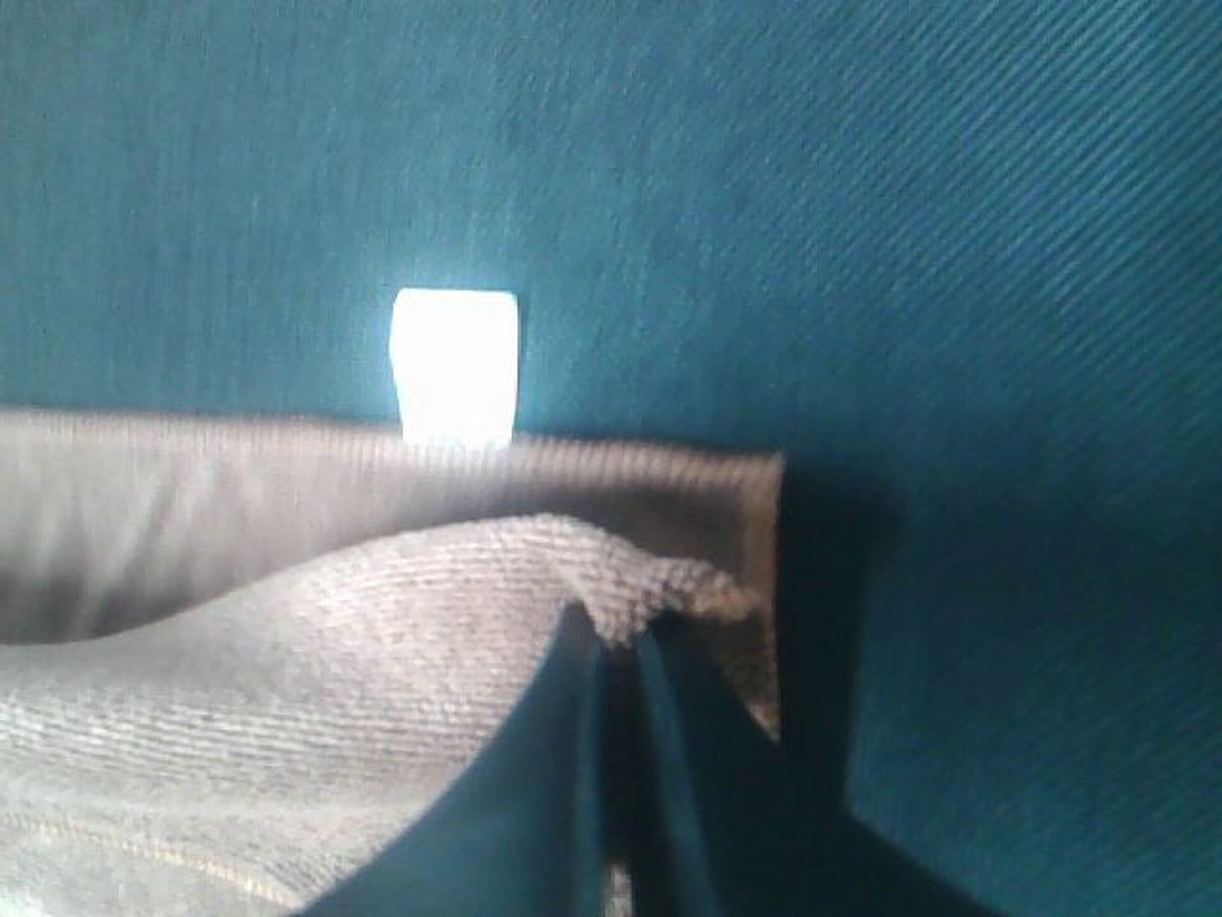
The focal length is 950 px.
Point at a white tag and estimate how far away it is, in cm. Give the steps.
Location: (451, 335)
Edge pixels: (451, 443), (456, 291)
Size in pixels = √((456 - 451)² + (443 - 291)²) = 152 px
Real size ≈ 2.7 cm
Distance = focal length · real size / size in pixels = 950 · 2.7 / 152 = 16.9 cm
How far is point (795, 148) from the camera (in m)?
0.14
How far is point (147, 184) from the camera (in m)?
0.20
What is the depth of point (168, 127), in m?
0.19
